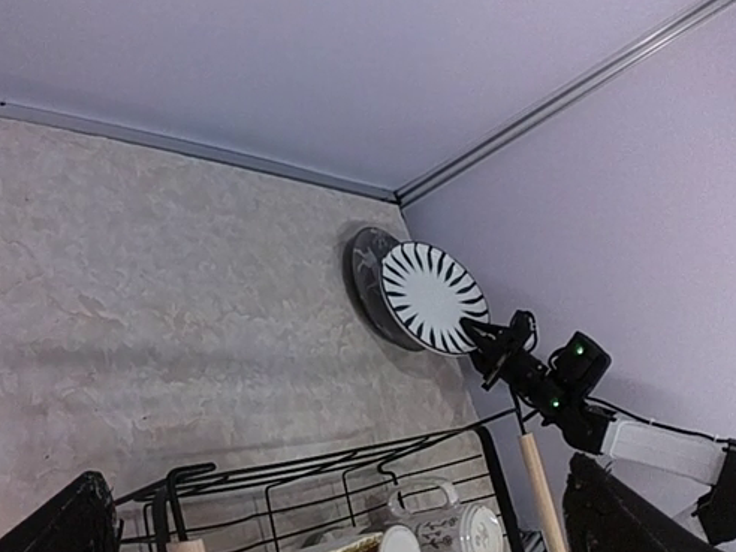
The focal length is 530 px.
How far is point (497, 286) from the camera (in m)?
0.969
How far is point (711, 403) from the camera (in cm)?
70.0
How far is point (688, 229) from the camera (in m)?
0.755
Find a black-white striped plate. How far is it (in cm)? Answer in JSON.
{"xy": [431, 292], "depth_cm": 80.0}
